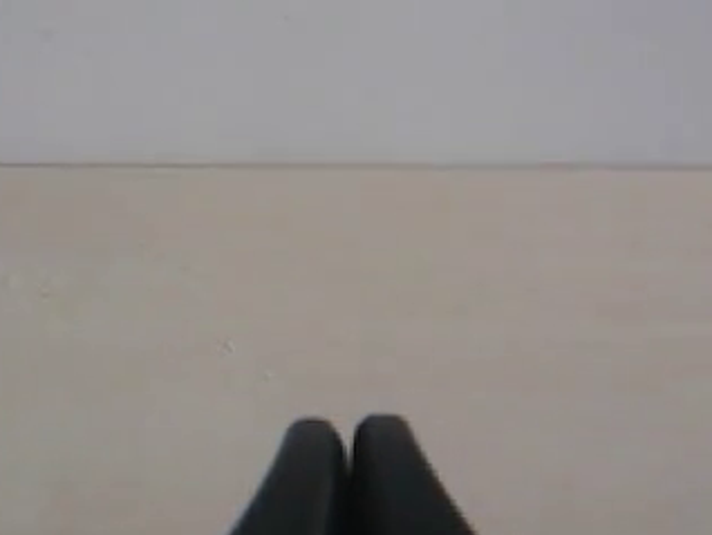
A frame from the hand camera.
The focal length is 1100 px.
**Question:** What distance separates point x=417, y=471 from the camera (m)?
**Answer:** 0.104 meters

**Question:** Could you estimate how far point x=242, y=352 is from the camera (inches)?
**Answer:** 20.9 inches

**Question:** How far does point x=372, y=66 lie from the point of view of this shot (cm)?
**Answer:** 57.3 centimeters

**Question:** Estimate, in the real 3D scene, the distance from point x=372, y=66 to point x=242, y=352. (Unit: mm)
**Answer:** 165 millimeters

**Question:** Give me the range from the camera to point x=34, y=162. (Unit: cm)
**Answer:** 62.9 centimeters

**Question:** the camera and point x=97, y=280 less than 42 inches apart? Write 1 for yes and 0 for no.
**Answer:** 1

